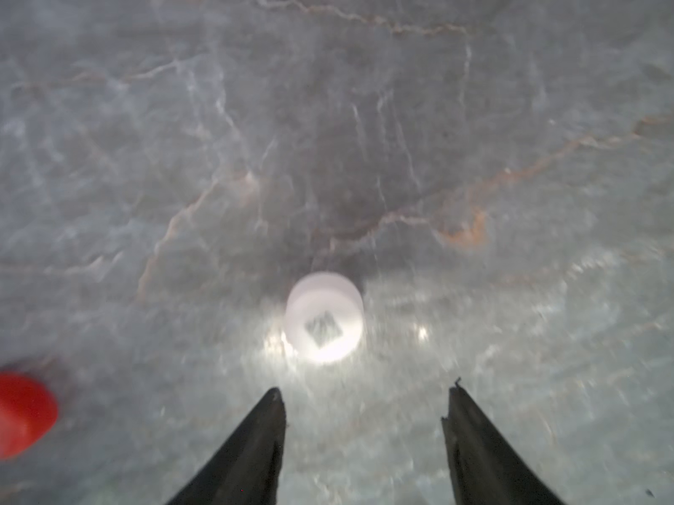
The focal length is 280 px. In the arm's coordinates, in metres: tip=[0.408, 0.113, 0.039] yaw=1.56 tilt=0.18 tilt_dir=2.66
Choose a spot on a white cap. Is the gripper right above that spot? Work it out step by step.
White cap: pixel (324, 317)
Going straight down, the gripper lands at: (360, 356)
Offset right in the picture: about -0.013 m
Offset up in the picture: about 0.025 m
Picture right, in the arm's axes = (cos(yaw), sin(yaw)) = (cos(1.56), sin(1.56)) = (0.011, 1.000)
Picture up, in the arm's axes = (-sin(yaw), cos(yaw)) = (-1.000, 0.011)
Move = offset right * picture right + offset up * picture up = -0.013 * (0.011, 1.000) + 0.025 * (-1.000, 0.011) = (-0.025, -0.013) m
Goal = tip + move = (0.408, 0.113) + (-0.025, -0.013) = (0.383, 0.100) m
Distance to move = sqrt((-0.025)^2 + (-0.013)^2) = 0.028 m
Lined up (within 0.02 m)? 0.028 >= 0.02, so no
